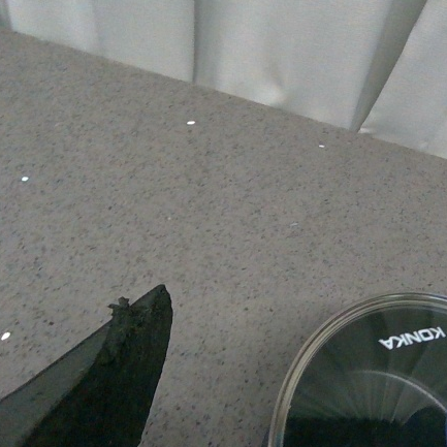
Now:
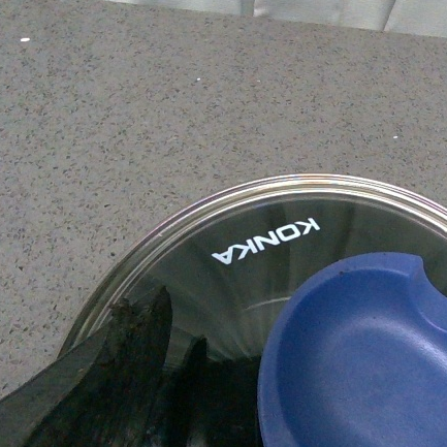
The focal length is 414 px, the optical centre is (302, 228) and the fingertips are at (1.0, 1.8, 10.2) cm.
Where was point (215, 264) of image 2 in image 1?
[380, 347]
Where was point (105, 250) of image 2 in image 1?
[241, 304]
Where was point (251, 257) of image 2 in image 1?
[404, 347]
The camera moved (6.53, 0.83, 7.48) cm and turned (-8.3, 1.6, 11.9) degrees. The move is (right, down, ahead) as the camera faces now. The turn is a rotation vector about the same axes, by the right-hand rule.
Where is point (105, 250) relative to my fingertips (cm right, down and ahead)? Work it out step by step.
Same point in image 1: (241, 304)
Lens distortion: small
With the camera's turn undone = (241, 304) rotated by (8.3, -1.6, -11.9) degrees = (241, 256)
Parallax in x = 241 - 105 = 136 px
Pixels from centre = 241 - 302 = -61 px
Depth = (focal length × move right - pixels from centre × move ahead) / parallax = (414 × 6.53 - (-61) × 7.48) / 136 = (2703.42 - (-456.28)) / 136 = 3159.7 / 136 = 23.2 cm
Right of the camera = (x - centre x) × depth / focal length = (105 - 302) × 23.2 / 414 = -11.0 cm
Down from the camera = (y - centre y) × depth / focal length = (250 - 228) × 23.2 / 414 = 1.2 cm
Offset = (right, down, depth) - fingertips = (-11.0, 1.2, 23.2) - (1.0, 1.8, 10.2) = (-12.0, -0.6, 13.0) cm
Would closing now pinch that exact spot? no
